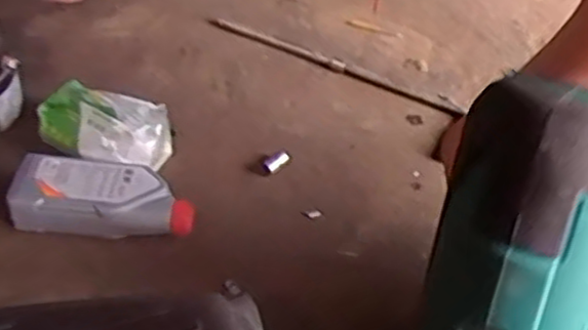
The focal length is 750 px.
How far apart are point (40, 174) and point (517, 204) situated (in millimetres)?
916

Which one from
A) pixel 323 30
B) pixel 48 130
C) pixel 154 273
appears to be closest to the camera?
pixel 154 273

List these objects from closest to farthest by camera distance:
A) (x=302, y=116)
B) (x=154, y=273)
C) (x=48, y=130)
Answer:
(x=154, y=273)
(x=48, y=130)
(x=302, y=116)

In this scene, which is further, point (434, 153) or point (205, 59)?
point (205, 59)

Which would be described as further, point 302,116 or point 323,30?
point 323,30

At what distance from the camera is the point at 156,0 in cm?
142.2

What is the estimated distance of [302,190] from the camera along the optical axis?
1115mm

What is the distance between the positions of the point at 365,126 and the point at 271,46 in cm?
25.4

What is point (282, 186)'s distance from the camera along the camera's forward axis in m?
1.119

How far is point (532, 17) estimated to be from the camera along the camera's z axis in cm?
152.3

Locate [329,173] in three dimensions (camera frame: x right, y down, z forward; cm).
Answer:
(5.5, 1.3, 113.9)

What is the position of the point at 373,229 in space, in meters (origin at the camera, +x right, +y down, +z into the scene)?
(0.113, 0.091, 1.066)

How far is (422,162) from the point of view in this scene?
3.804 ft

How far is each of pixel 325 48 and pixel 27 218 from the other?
1.987ft

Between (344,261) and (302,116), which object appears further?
(302,116)

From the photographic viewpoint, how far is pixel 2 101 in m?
1.119

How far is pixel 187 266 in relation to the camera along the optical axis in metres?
0.998

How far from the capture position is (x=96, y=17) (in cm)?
138.7

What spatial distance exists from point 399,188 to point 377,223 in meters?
0.078

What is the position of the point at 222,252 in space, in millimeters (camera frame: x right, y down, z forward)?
(-97, 119, 1020)

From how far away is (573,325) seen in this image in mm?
200

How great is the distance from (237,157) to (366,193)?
0.205 m

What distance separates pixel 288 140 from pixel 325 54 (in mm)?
233
